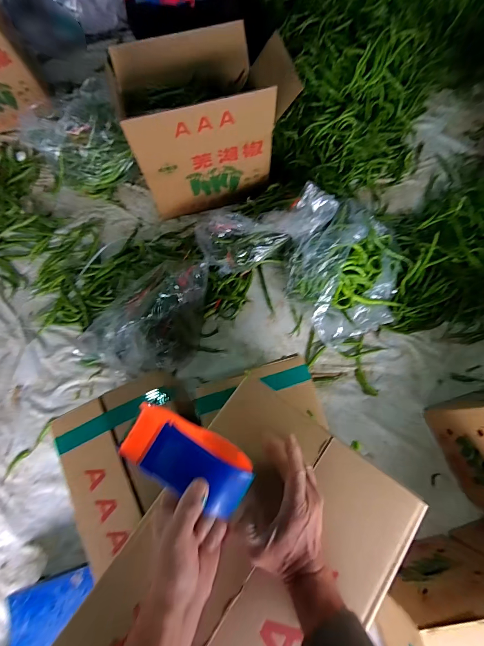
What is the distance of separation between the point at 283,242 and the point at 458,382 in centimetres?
84.7

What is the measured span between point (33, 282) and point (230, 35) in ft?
4.133

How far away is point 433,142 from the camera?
1511 mm

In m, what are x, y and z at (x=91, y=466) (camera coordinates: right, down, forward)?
(-0.374, 0.356, 0.742)

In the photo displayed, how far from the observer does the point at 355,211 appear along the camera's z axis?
1146mm

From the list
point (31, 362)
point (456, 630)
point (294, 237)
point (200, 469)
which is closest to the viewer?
point (200, 469)

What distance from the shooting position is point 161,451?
1.094ft

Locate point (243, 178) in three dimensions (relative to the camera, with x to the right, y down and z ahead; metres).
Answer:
(0.006, -0.612, 1.267)

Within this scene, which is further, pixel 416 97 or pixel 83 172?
pixel 416 97

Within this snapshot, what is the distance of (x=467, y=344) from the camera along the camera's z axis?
1.188m

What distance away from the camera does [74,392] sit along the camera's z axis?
118.2cm

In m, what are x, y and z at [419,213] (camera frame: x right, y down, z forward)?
(0.811, -0.500, 1.368)

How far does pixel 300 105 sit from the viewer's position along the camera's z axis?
1.410 metres

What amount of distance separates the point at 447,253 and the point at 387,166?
516 millimetres

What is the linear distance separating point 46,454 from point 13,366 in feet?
1.282

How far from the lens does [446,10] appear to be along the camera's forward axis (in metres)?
1.519

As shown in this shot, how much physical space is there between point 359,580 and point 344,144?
1.573 metres

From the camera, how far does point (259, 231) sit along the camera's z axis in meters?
1.154

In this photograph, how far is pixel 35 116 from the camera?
1.261m

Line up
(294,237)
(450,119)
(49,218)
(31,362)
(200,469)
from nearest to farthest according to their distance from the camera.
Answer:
(200,469)
(294,237)
(31,362)
(49,218)
(450,119)

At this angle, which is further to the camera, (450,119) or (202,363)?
(450,119)

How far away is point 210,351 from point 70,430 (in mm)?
557
